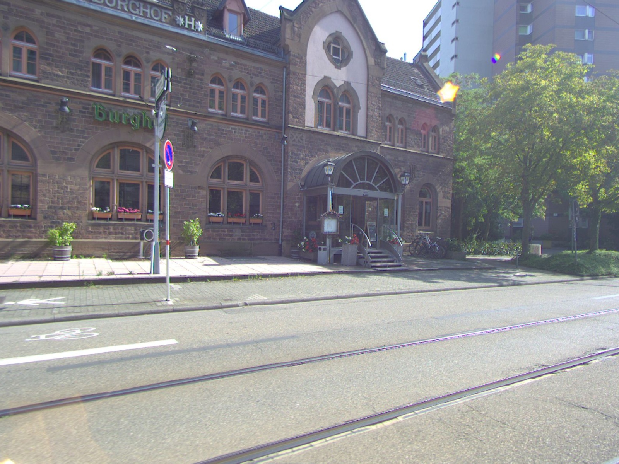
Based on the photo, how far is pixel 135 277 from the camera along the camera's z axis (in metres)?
9.37

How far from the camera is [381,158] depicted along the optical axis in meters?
15.7

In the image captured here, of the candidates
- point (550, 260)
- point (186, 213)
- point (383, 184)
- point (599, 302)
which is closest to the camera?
point (599, 302)

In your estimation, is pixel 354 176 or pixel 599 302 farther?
pixel 354 176

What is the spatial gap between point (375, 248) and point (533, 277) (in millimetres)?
6027

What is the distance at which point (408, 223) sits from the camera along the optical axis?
20348mm

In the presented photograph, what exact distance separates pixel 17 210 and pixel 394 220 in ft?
44.4

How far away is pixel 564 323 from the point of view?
271 inches

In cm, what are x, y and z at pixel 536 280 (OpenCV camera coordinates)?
(840, 172, 1458)

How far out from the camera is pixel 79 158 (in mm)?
12082

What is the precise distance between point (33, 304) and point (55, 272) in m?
2.70

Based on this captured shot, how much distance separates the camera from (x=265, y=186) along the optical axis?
15749 mm

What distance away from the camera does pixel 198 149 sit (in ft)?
46.7

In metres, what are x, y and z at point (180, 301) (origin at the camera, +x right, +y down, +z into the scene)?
(-2.70, 1.39, 7.80)

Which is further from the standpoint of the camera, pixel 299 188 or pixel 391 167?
pixel 391 167

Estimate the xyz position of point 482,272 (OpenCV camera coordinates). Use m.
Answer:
(6.93, 1.54, 15.68)

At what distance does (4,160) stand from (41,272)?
4.55m

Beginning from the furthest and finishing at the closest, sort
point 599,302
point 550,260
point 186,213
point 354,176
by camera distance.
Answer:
point 550,260 → point 354,176 → point 186,213 → point 599,302

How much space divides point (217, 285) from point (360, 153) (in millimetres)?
8146

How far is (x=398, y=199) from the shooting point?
2010 centimetres

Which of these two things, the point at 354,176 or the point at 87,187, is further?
the point at 354,176

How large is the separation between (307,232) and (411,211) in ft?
22.3

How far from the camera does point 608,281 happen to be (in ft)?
48.6
